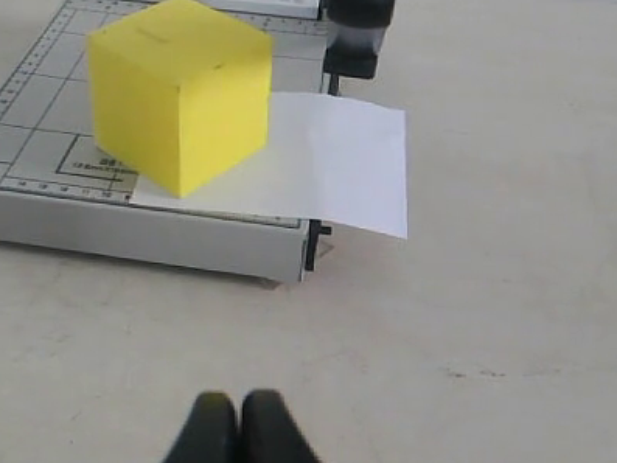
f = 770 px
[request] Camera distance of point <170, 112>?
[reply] It's about 32.3 centimeters away.
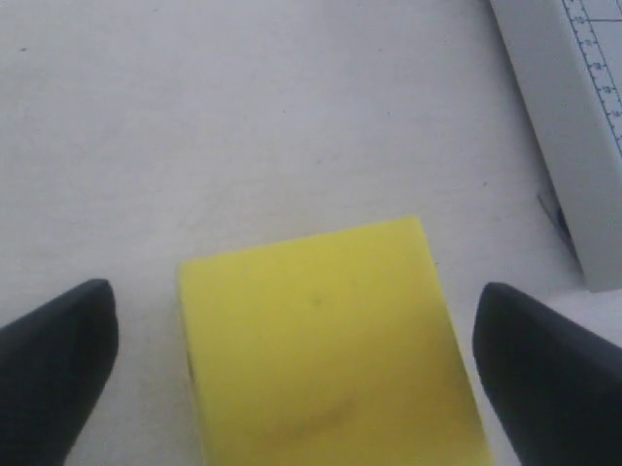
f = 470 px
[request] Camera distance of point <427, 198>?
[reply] It's about 19.2 centimeters away.
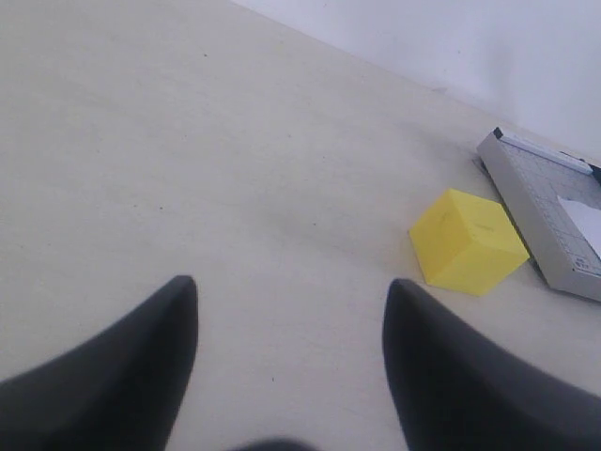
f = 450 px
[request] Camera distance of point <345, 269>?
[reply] It's about 35.9 centimeters away.
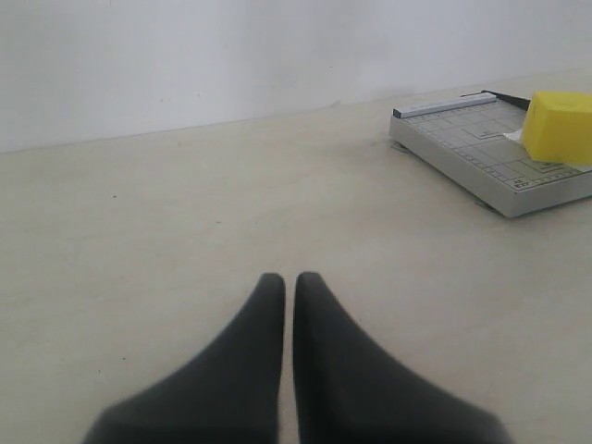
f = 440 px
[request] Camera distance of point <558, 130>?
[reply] It's about 47.6 centimeters away.
